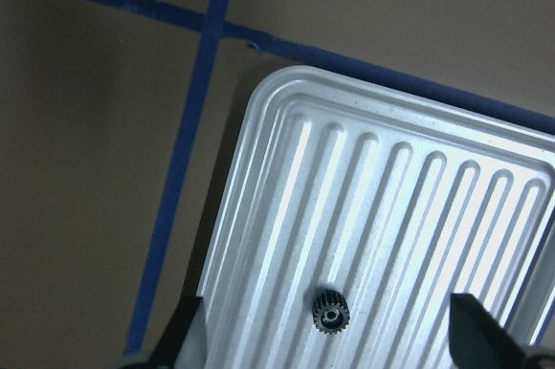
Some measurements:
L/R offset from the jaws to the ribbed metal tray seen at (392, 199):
right: 4.5 cm
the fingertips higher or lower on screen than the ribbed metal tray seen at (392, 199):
lower
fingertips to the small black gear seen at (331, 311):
10.3 cm
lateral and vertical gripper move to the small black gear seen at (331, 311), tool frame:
right: 1.1 cm, then down: 4.6 cm
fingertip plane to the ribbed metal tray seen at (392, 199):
9.6 cm
